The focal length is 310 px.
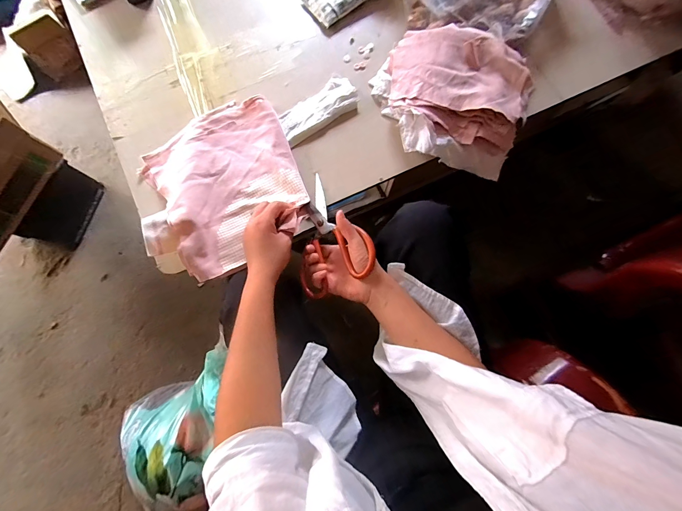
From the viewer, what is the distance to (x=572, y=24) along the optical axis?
2.145 ft

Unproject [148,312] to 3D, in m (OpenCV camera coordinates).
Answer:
(-0.575, 0.171, 0.921)

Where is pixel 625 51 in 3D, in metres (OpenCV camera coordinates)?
(0.571, -0.410, 0.622)

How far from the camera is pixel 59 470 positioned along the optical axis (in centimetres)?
84.7

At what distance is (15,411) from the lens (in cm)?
87.4

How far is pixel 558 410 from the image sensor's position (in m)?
0.259

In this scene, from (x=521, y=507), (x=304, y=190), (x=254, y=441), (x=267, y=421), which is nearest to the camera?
(x=521, y=507)

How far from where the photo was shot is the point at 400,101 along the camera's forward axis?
531 mm

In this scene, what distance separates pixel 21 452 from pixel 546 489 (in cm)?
125.6

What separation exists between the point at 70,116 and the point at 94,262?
544mm

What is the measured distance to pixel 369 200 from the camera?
90.8cm

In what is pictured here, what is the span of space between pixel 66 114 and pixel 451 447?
145.6 centimetres

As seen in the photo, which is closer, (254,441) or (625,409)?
(254,441)

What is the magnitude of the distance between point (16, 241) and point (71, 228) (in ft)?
0.596

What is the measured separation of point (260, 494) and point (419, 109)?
1.785 feet

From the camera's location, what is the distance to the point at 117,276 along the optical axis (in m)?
0.929

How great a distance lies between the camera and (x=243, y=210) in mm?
523

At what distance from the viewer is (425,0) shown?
0.558 metres

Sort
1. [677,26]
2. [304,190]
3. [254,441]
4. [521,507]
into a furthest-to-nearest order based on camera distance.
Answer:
[677,26], [304,190], [254,441], [521,507]

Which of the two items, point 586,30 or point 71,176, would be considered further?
point 71,176

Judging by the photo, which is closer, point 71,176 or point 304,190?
point 304,190

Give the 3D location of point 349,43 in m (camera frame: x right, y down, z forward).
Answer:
(0.017, -0.411, 0.599)

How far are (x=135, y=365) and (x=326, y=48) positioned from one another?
968mm
